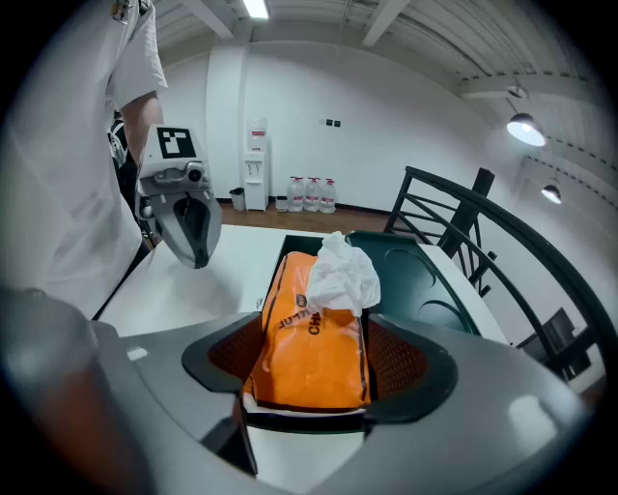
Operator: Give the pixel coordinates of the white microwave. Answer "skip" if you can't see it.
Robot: skip
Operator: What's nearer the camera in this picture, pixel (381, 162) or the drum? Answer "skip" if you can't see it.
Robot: skip
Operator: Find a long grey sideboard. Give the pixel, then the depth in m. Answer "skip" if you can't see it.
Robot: skip
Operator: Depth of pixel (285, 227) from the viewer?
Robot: roughly 1.97 m
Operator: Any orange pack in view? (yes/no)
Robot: yes
